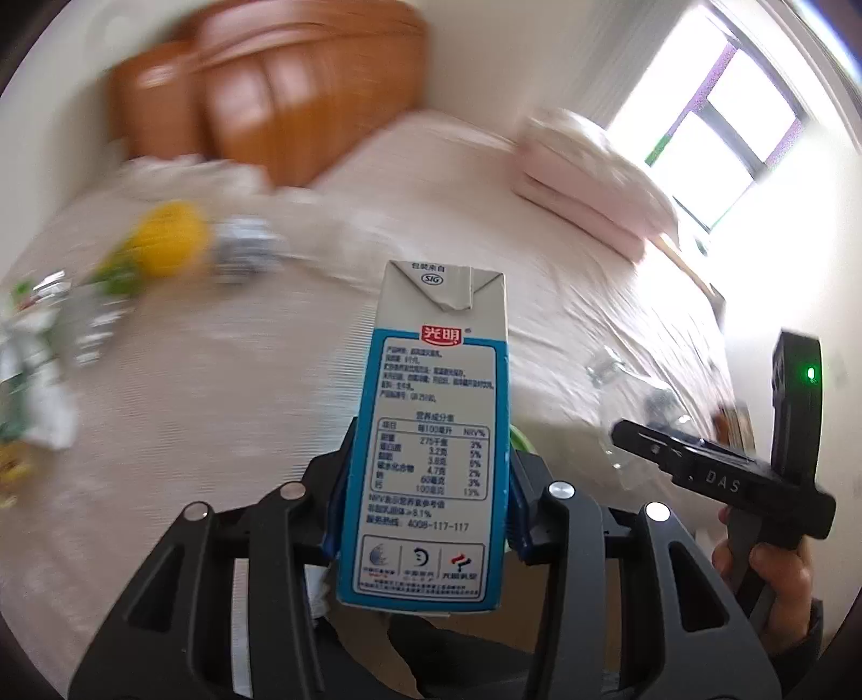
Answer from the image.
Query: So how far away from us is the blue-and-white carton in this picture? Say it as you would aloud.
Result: Seven centimetres.
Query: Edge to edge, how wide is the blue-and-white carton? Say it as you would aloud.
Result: Four centimetres.
